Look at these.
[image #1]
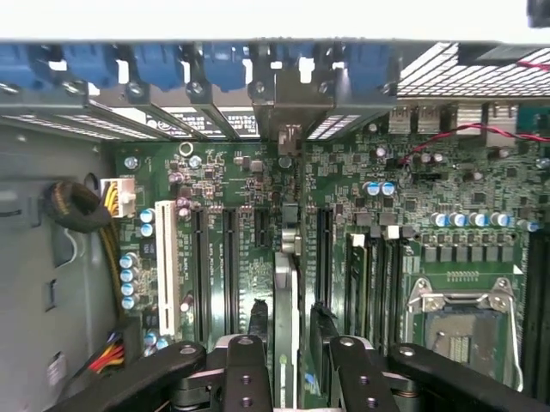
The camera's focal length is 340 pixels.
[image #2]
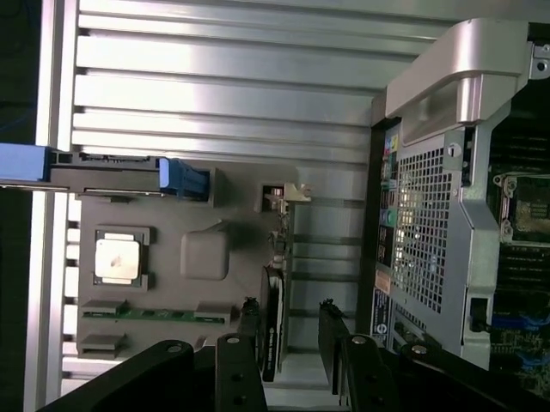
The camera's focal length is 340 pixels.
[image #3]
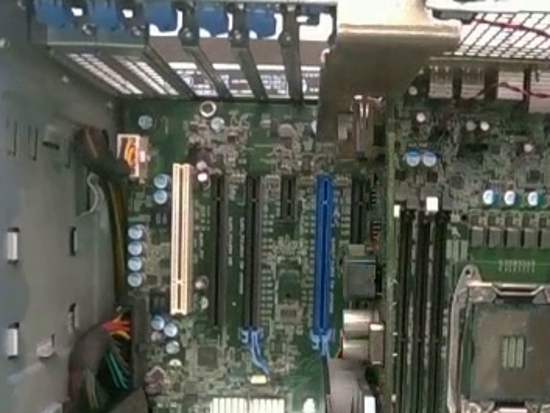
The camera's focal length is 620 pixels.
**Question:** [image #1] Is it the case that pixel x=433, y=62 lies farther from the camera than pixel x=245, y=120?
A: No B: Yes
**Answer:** A

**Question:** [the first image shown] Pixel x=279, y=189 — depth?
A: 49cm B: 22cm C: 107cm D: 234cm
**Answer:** B

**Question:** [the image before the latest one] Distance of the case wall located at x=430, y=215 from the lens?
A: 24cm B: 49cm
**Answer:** A

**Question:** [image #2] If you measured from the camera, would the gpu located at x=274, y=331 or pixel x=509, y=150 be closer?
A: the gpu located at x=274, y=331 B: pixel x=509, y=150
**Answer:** A

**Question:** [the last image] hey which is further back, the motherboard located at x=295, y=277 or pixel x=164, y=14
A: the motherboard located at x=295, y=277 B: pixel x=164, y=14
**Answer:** A

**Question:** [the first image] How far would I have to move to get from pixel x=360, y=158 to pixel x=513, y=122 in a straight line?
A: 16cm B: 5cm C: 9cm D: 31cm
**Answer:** C

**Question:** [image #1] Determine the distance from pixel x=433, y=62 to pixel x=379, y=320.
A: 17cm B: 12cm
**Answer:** A

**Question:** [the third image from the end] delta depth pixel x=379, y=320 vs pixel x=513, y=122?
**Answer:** 4cm.

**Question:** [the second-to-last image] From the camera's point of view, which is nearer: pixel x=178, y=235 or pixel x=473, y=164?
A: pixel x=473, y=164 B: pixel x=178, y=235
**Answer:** A

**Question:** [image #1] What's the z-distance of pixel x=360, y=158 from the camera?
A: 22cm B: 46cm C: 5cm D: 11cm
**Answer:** A

